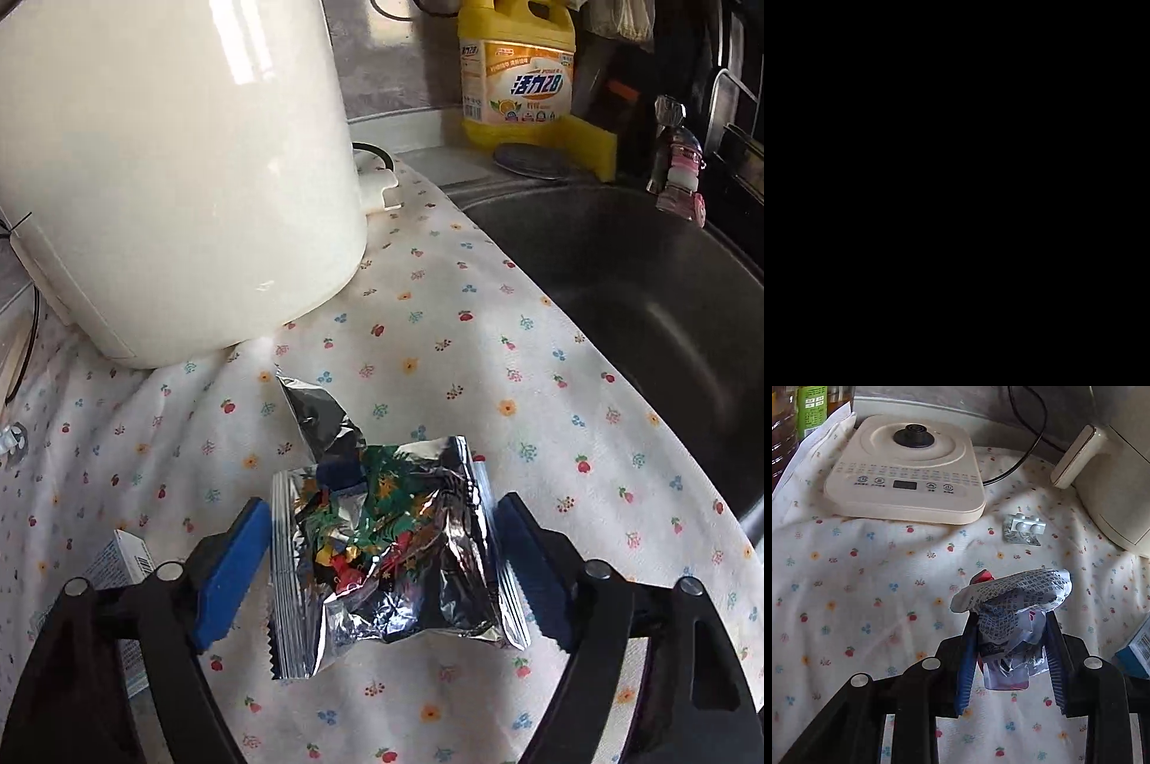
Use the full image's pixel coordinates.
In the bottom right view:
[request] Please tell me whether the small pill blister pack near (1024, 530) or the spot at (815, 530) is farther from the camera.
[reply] The small pill blister pack near (1024, 530).
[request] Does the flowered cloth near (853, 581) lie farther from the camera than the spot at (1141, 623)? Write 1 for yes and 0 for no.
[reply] 0
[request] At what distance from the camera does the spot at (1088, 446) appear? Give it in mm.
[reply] 252 mm.
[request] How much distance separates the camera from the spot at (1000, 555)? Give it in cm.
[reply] 23.6 cm.
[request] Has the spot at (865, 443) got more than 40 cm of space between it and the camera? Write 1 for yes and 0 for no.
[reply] 0
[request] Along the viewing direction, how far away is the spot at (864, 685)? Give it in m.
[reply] 0.071 m.
